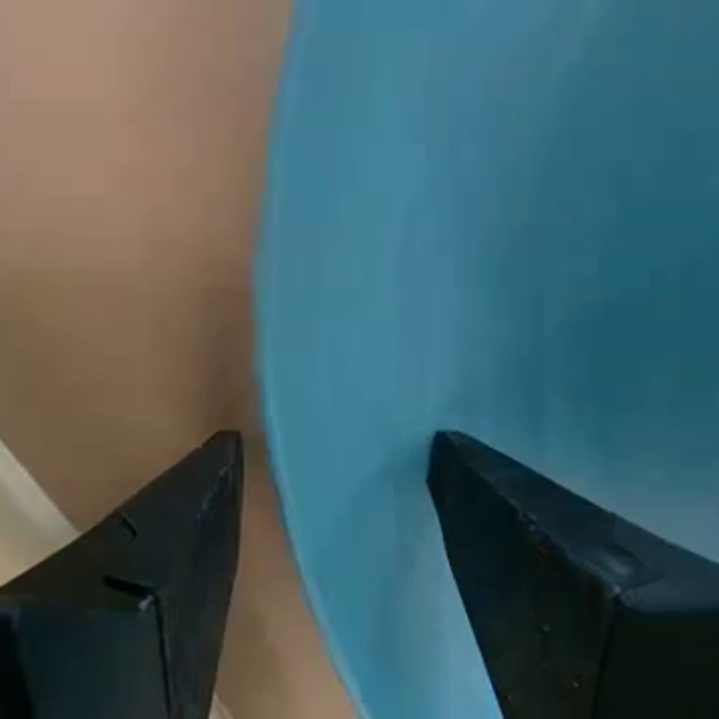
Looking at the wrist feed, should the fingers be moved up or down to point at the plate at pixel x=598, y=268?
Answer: up
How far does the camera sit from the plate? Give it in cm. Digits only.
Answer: 10
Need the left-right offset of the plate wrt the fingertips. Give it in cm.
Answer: 4 right
